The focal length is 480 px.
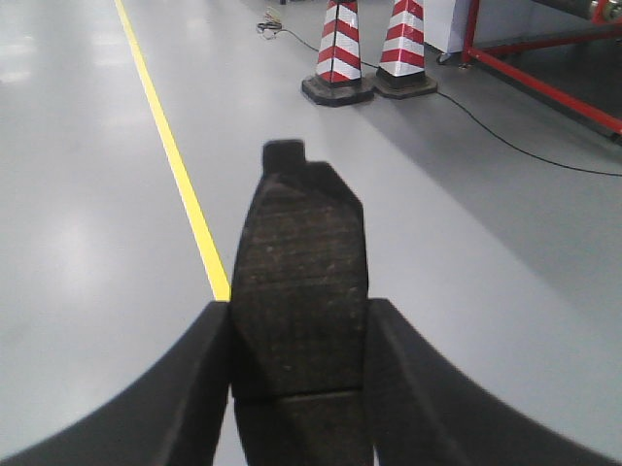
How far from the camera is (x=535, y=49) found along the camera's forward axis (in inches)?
125.47

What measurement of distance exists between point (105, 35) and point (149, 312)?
2892mm

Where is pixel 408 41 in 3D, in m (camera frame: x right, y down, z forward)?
(0.608, -0.946, 2.651)

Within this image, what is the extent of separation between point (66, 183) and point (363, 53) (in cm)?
215.0

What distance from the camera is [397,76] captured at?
8.960 feet

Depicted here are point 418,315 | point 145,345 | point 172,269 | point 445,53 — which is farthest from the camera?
point 445,53

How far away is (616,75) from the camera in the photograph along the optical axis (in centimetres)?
283.2

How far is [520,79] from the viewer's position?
265.8 cm

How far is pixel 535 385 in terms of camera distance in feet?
4.165

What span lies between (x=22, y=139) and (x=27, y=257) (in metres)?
0.939

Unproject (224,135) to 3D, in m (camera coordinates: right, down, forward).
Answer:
(-0.368, -0.382, 2.368)

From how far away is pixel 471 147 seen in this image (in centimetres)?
229.0

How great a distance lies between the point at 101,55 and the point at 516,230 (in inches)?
111.75

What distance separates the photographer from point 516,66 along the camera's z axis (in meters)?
2.990

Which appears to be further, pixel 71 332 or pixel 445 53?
pixel 445 53

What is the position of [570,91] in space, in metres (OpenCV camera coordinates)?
(1.512, -0.672, 2.673)

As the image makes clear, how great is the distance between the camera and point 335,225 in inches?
4.80

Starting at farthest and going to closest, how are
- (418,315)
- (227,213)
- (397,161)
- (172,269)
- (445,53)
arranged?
(445,53) → (397,161) → (227,213) → (172,269) → (418,315)

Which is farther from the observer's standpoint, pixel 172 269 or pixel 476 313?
pixel 172 269

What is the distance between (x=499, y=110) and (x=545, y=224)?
3.260ft

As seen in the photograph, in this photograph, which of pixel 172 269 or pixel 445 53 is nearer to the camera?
pixel 172 269

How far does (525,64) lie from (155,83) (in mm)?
2286

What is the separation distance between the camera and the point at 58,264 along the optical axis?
1634 mm
